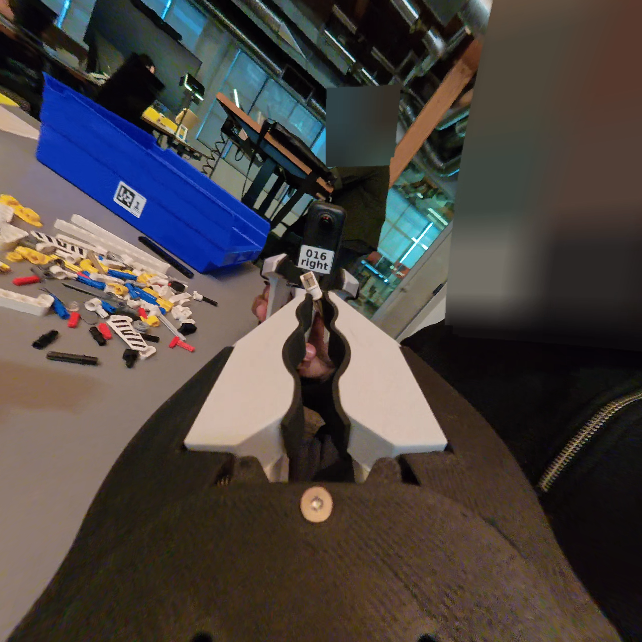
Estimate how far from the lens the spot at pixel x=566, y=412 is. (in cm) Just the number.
19.2
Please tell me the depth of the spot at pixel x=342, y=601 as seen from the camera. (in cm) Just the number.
4.0
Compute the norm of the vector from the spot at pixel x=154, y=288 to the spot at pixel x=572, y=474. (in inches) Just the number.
14.7
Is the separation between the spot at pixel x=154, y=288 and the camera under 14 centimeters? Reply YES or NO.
NO.
